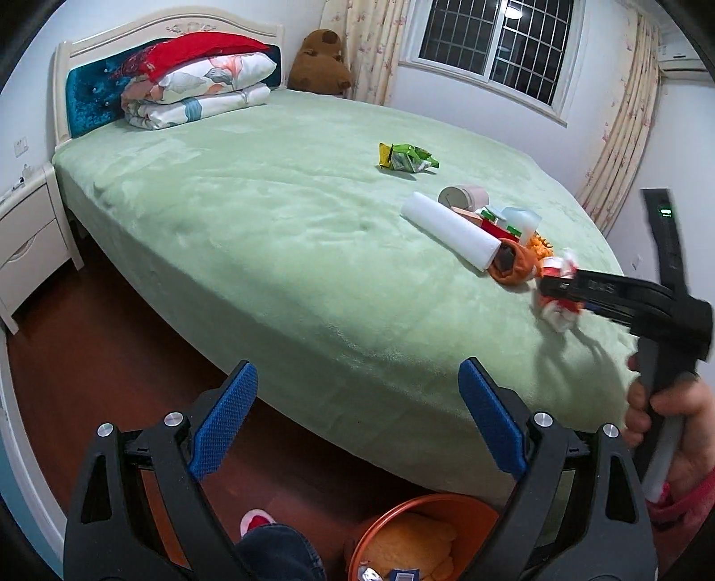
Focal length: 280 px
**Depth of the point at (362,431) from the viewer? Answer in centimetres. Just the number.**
28.1

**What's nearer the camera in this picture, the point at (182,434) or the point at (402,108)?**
point at (182,434)

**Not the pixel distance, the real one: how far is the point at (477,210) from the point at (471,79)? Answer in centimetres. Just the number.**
222.8

